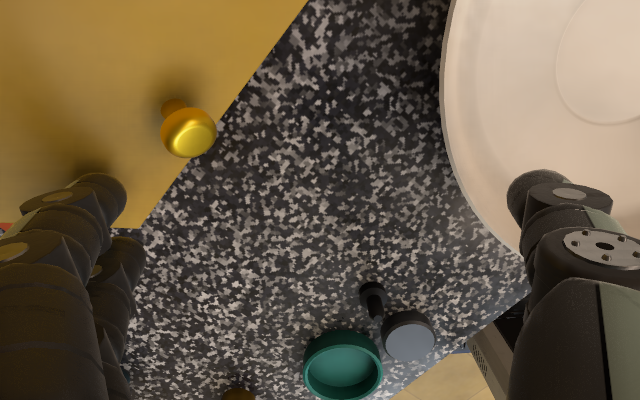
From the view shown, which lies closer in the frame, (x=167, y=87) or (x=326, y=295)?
(x=167, y=87)

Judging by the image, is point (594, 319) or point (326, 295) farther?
point (326, 295)

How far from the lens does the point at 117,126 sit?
144 millimetres

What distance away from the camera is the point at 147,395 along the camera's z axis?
0.33 metres

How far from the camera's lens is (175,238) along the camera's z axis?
265 mm

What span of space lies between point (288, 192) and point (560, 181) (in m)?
0.16

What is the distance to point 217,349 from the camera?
30.9cm

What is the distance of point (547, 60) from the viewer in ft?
0.69

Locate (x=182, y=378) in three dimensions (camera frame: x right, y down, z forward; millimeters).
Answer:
(-125, 162, 322)

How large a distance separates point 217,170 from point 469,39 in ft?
0.57

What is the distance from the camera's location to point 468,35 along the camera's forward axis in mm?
191

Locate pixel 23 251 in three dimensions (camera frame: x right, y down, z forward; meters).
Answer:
(-0.069, 0.012, 0.083)

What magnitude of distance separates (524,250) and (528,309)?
0.85 inches

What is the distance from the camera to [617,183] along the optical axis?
0.23 m

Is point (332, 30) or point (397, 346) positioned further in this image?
point (397, 346)

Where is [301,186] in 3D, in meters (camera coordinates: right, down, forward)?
(-0.013, -0.010, 0.250)

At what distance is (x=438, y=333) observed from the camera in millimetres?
305

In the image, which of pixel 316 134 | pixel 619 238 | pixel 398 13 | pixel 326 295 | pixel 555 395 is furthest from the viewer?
pixel 326 295

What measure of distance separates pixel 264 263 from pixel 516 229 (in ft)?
0.57

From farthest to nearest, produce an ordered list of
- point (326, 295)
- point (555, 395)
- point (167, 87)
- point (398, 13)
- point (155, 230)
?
point (326, 295) → point (155, 230) → point (398, 13) → point (167, 87) → point (555, 395)

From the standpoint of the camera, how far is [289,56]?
217mm

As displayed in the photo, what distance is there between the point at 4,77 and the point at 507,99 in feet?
0.77

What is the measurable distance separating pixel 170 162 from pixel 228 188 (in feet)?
0.25
